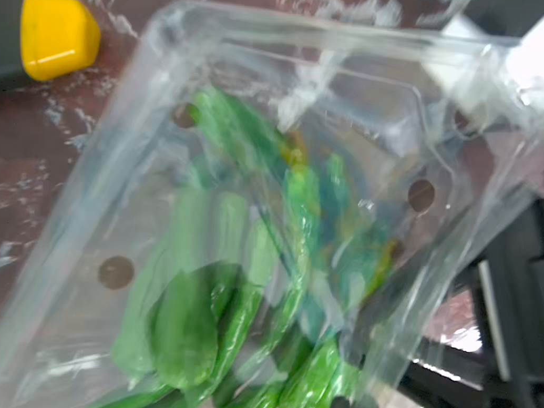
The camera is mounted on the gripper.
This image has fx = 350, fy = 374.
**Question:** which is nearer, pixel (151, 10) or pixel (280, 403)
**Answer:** Pixel (280, 403) is the nearer one.

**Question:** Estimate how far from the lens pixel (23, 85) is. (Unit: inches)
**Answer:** Pixel (23, 85) sits about 7.1 inches away.

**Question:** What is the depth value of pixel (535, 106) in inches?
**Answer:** The camera is 3.9 inches from pixel (535, 106).

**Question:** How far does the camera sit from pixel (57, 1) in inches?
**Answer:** The camera is 6.8 inches from pixel (57, 1).

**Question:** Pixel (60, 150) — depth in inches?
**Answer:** Somewhere near 7.5 inches.

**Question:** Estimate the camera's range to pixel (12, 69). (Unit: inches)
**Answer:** Estimated at 6.8 inches.

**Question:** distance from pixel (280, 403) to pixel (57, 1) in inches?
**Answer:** Roughly 7.2 inches in a straight line.

